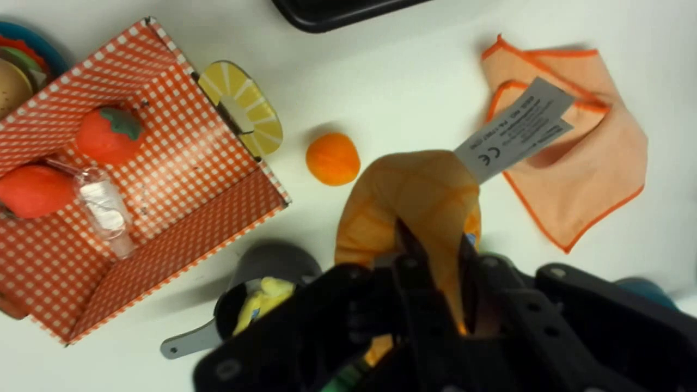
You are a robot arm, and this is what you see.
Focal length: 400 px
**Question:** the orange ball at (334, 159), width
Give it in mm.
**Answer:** roughly 53 millimetres

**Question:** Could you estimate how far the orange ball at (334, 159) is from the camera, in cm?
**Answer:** roughly 39.7 centimetres

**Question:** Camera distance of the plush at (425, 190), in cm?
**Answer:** roughly 15.7 centimetres

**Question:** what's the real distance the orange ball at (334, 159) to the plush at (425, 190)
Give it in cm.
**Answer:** roughly 24.7 centimetres

